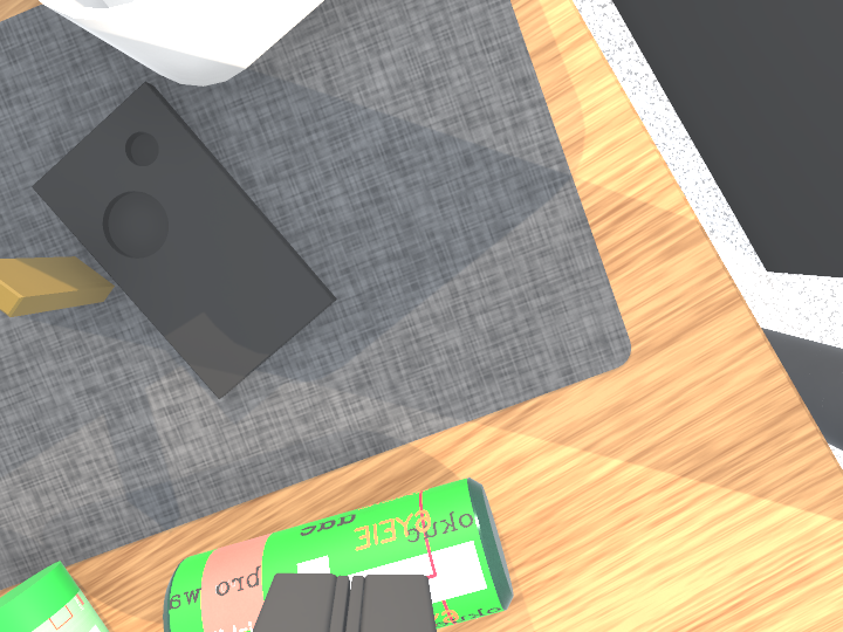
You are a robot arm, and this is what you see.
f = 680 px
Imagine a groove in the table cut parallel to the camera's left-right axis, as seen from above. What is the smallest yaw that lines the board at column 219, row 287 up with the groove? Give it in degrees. 50
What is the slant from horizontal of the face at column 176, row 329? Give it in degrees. 0
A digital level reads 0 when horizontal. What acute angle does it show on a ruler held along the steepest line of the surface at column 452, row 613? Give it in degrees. 32
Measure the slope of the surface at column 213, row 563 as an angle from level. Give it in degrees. 74
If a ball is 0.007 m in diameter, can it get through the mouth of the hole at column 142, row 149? Yes.
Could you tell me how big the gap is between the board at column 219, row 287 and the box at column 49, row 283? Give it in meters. 0.005
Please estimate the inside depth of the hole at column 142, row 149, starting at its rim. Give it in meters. 0.005
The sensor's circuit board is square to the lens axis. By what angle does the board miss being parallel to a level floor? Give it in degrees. 6
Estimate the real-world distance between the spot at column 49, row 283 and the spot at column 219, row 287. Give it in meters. 0.063
